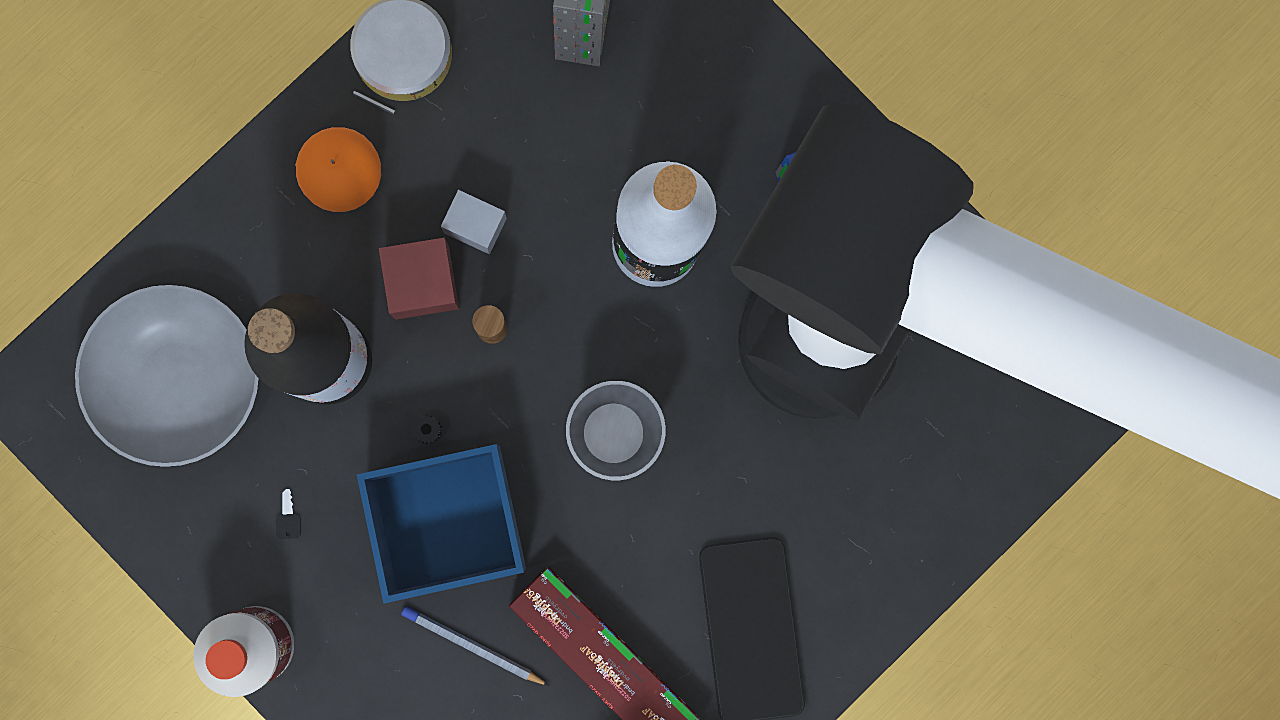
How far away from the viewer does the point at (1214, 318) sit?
8.2 feet
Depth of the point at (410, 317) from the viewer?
5.1 feet
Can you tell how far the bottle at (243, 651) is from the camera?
4.6 feet
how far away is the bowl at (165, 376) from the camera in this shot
5.1 feet
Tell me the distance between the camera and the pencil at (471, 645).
5.0 feet
